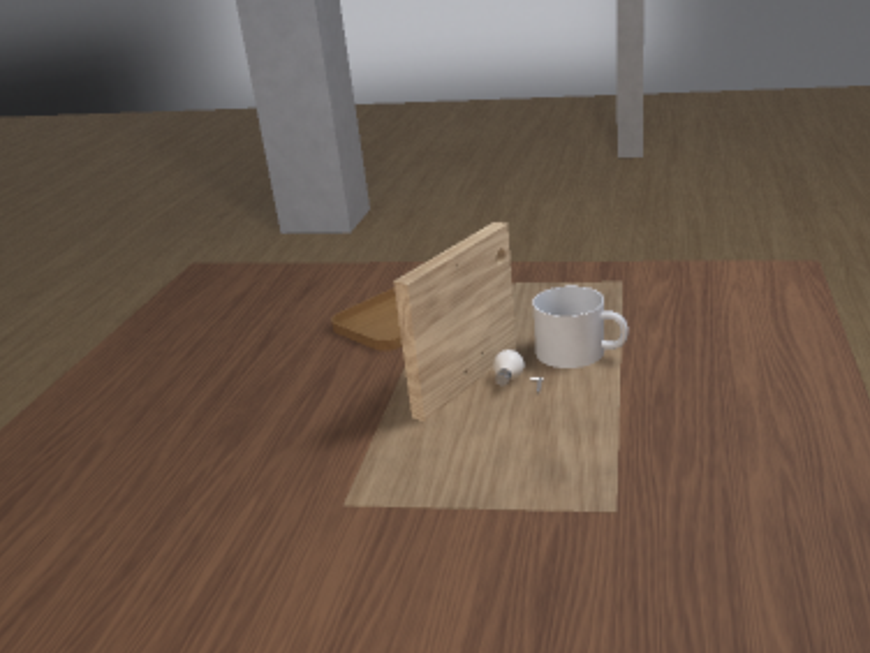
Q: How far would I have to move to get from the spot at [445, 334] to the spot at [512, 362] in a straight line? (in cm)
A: 10.3 centimetres
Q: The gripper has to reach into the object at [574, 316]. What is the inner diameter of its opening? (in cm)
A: 9.0 centimetres
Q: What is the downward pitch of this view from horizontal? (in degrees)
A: 26°
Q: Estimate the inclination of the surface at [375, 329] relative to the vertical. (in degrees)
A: 84°
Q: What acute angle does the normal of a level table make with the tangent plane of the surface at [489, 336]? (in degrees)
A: 0°
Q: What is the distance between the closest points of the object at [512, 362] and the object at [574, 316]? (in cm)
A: 3.8 centimetres
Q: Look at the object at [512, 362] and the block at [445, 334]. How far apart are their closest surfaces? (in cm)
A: 1.6 centimetres
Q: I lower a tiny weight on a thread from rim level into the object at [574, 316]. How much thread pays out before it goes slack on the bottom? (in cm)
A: 7.1 centimetres
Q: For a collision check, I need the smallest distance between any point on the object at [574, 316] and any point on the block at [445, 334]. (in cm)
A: 2.8 centimetres
